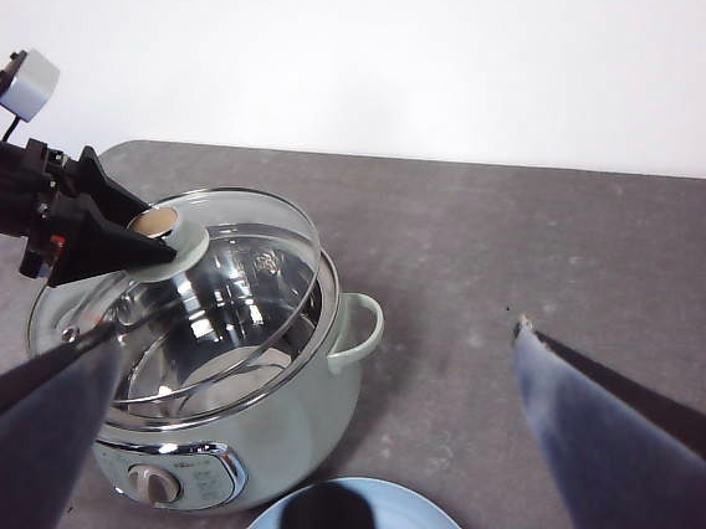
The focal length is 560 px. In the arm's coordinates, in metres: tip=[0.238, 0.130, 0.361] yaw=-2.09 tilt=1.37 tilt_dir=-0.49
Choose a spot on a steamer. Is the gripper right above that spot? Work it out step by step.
Steamer: pixel (285, 419)
Where the gripper would land: below the image
Error right in the image ≈ -0.052 m
Error up in the image ≈ 0.170 m
Image right, in the arm's axes = (cos(yaw), sin(yaw)) = (cos(-2.09), sin(-2.09)) = (-0.496, -0.868)
Image up, in the arm's axes = (-sin(yaw), cos(yaw)) = (0.868, -0.496)
Move = error right × image right + error up × image up = -0.052 × (-0.496, -0.868) + 0.170 × (0.868, -0.496) = (0.173, -0.039) m
New position = tip + move = (0.238, 0.130) + (0.173, -0.039) = (0.411, 0.091) m
Length of the move = √(0.173² + (-0.039)²) = 0.177 m
Lined up (within 0.02 m)? 0.177 ≥ 0.02, so no
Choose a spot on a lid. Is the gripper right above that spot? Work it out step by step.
Lid: pixel (235, 293)
Where the gripper would land: below the image
Error right in the image ≈ -0.114 m
Error up in the image ≈ 0.338 m
Image right, in the arm's axes = (cos(yaw), sin(yaw)) = (cos(-2.09), sin(-2.09)) = (-0.496, -0.868)
Image up, in the arm's axes = (-sin(yaw), cos(yaw)) = (0.868, -0.496)
Move = error right × image right + error up × image up = -0.114 × (-0.496, -0.868) + 0.338 × (0.868, -0.496) = (0.350, -0.069) m
New position = tip + move = (0.238, 0.130) + (0.350, -0.069) = (0.588, 0.061) m
Length of the move = √(0.350² + (-0.069)²) = 0.357 m
Lined up (within 0.02 m)? 0.357 ≥ 0.02, so no
